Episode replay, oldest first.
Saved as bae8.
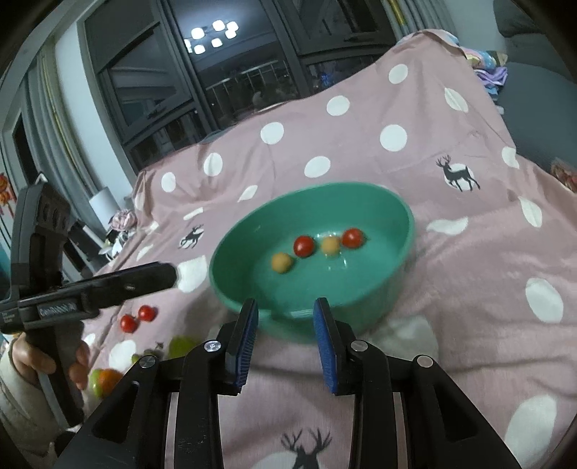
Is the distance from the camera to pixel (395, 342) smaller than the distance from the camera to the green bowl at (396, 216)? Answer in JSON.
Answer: {"estimate": true}
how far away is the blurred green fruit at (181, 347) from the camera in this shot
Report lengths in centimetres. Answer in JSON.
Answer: {"estimate_cm": 20.2}
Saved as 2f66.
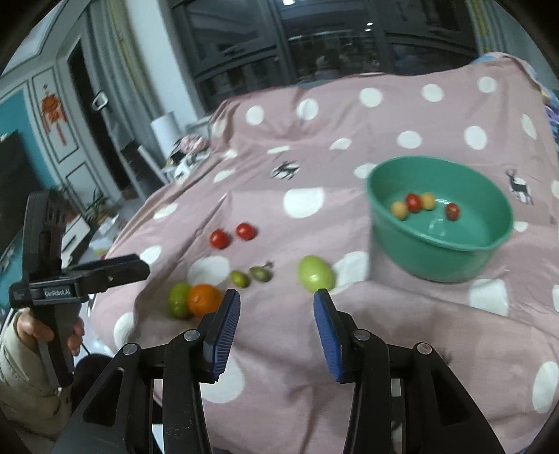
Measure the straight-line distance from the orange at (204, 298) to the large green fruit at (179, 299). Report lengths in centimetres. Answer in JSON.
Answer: {"estimate_cm": 3.8}
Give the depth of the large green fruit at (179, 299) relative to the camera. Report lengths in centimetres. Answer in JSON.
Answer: {"estimate_cm": 23.5}
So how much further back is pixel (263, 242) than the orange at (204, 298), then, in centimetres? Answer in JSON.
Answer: {"estimate_cm": 10.1}
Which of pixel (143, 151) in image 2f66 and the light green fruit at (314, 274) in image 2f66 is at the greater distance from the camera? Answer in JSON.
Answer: {"estimate": "pixel (143, 151) in image 2f66"}
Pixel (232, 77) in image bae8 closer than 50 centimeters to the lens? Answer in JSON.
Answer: {"estimate": false}
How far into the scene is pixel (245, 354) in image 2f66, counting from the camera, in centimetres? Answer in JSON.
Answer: {"estimate_cm": 16.8}
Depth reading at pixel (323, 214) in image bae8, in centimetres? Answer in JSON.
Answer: {"estimate_cm": 30.3}
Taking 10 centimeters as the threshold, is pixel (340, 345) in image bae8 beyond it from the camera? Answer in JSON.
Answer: {"estimate": false}
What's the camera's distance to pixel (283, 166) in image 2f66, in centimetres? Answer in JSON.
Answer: {"estimate_cm": 53.1}
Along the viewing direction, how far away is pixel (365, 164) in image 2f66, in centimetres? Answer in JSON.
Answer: {"estimate_cm": 43.8}
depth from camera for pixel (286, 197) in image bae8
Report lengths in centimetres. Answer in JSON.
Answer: {"estimate_cm": 29.8}
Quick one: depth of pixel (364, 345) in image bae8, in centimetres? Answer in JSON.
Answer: {"estimate_cm": 7.7}
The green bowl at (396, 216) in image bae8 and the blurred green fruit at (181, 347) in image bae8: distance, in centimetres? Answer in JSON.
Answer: {"estimate_cm": 26.2}
